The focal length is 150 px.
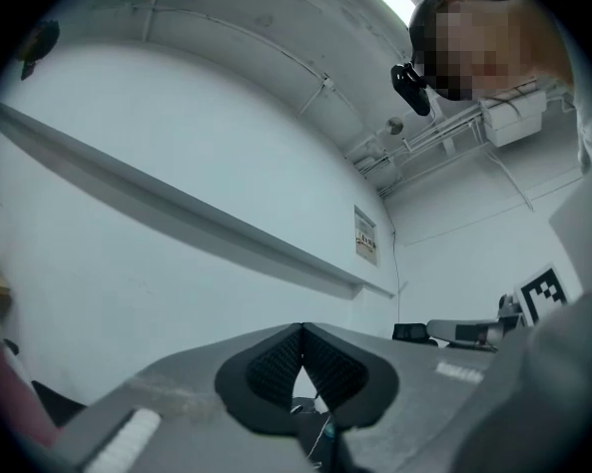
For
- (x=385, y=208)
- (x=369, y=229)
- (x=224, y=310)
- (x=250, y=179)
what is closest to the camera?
(x=224, y=310)

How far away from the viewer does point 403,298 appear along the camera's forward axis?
136.2 cm

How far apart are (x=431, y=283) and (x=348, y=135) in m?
1.889

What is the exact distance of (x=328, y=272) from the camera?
1059 mm

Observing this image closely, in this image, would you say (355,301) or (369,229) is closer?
(355,301)

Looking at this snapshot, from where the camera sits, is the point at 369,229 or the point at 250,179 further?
the point at 369,229

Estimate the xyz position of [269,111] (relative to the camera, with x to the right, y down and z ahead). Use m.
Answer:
(-0.233, -1.099, 1.106)

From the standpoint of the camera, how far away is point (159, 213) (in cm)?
56.9

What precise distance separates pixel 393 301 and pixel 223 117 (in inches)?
89.02

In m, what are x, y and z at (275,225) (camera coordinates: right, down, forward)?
(-0.106, -0.059, 0.757)

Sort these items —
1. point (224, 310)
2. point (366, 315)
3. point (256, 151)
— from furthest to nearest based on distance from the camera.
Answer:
point (366, 315)
point (256, 151)
point (224, 310)

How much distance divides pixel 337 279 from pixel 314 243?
452 millimetres

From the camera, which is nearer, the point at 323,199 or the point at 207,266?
the point at 207,266

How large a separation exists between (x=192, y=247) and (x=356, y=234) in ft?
4.096

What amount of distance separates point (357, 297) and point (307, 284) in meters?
0.506

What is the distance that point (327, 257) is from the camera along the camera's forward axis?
91.7 cm

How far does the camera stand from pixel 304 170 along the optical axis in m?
1.081

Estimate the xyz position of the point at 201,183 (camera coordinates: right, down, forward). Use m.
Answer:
(-0.418, -0.241, 0.589)

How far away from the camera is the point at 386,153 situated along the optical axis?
1.534 metres

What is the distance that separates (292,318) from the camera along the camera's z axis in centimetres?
80.8

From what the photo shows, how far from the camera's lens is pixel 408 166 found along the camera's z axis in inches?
68.61

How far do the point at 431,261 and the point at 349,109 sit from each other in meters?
1.834

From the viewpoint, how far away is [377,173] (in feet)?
5.949
